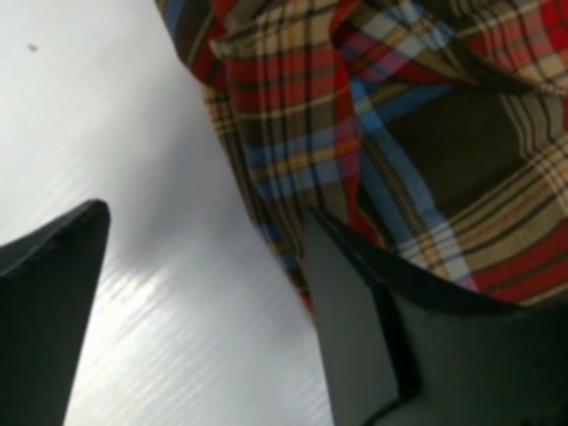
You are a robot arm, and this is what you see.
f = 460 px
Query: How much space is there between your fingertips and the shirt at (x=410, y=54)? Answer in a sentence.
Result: I estimate 8.6 cm.
